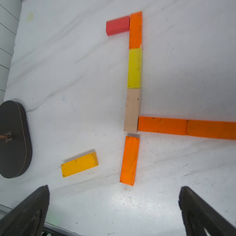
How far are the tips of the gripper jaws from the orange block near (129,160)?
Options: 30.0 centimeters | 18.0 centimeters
18.0 centimeters
